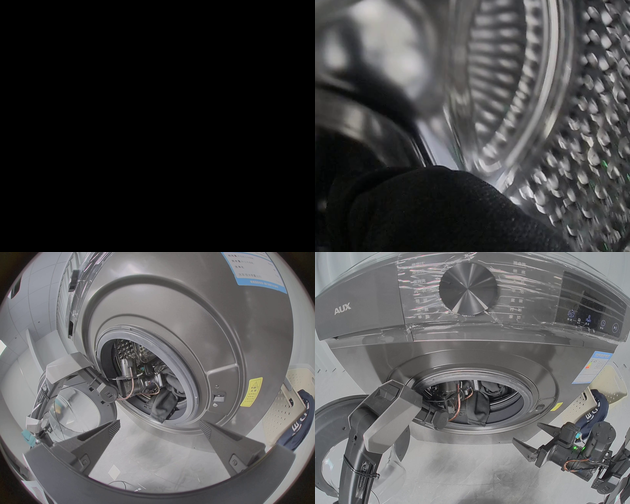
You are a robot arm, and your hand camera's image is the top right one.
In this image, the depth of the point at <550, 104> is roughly 11.6 inches.
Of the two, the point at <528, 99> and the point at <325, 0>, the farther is the point at <528, 99>.
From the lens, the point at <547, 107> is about 11.6 inches away.
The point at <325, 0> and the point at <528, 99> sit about 10.3 inches from each other.
